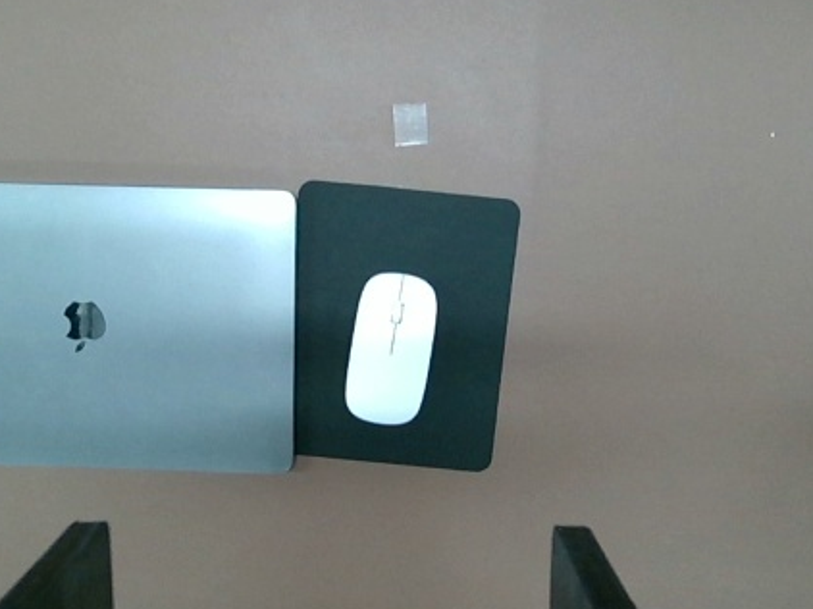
Which direction, left or right as seen by the camera, moves the white mouse horizontally farther from the laptop?
right
Which should a helper touch first if told to work through the objects from right to left in this photo, the laptop or the white mouse?
the white mouse
